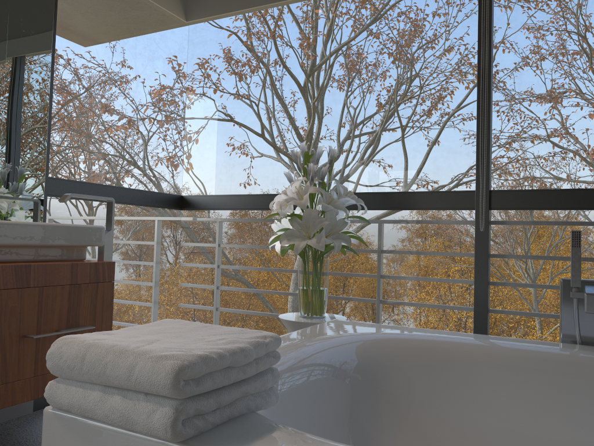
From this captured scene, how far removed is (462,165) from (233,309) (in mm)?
4195

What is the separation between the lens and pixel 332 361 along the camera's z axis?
1586 mm

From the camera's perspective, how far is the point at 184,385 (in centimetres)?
78

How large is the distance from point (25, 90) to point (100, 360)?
1.87 metres

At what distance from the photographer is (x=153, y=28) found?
852 centimetres

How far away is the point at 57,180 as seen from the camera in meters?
2.46

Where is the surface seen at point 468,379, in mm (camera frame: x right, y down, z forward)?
(551, 517, 1647)

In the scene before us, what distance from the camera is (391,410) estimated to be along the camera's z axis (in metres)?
1.63

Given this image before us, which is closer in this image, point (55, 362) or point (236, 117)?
point (55, 362)

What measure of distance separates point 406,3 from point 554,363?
4.12m

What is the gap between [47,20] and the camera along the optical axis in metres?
2.38

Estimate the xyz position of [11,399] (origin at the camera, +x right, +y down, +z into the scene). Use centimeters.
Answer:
(-97, 62, 175)

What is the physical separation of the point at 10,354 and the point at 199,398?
4.10 ft

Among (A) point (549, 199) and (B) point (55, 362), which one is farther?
(A) point (549, 199)

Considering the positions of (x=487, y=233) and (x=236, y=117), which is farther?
(x=236, y=117)

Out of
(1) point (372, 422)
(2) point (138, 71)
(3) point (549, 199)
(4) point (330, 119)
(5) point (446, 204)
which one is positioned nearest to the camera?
(1) point (372, 422)

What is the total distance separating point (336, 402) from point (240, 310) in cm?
599

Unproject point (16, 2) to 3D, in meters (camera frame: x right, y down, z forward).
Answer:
(-1.22, -0.94, 2.25)

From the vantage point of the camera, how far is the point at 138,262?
25.5ft

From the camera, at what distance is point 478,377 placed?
1639 mm

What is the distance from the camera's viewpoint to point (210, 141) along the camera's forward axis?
584cm

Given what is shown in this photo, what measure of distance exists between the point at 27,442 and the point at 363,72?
13.6ft

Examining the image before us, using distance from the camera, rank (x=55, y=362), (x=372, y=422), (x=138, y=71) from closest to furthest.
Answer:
(x=55, y=362) < (x=372, y=422) < (x=138, y=71)
